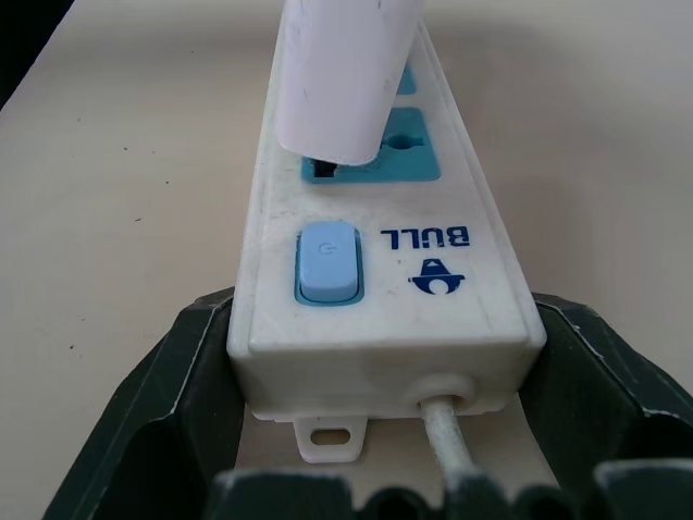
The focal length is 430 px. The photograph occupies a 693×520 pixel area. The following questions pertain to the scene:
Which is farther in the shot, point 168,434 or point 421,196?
point 421,196

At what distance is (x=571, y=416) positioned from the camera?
0.07 metres

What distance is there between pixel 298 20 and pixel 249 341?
54 mm

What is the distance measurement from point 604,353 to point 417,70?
3.83 inches

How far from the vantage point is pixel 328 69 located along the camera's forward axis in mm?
76

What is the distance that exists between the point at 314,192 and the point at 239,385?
4.3 centimetres

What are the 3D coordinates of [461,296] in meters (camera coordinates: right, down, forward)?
(0.021, 0.007, 0.077)

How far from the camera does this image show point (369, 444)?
0.10m

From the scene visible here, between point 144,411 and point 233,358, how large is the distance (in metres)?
0.02

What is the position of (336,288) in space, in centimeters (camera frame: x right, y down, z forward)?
(-0.2, 0.5, 7.5)

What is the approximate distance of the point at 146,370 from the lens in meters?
0.06

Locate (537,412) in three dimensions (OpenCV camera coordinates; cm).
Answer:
(3.5, 2.8, 7.8)

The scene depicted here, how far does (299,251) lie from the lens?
8.0 cm

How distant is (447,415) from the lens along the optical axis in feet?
0.26

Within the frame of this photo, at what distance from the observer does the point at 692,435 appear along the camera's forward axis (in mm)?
57

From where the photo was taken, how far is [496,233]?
8.6 centimetres

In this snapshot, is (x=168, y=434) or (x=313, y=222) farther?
(x=313, y=222)

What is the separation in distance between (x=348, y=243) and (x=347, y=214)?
0.01 metres

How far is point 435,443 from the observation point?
0.07 metres
